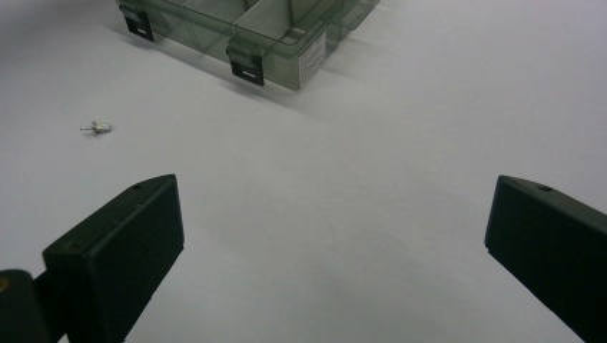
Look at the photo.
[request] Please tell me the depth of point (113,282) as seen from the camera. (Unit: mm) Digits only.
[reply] 62
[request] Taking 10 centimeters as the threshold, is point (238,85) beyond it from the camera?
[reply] Yes
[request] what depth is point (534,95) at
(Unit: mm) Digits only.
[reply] 215
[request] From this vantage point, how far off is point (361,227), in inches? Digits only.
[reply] 6.9
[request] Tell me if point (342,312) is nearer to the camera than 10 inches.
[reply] Yes
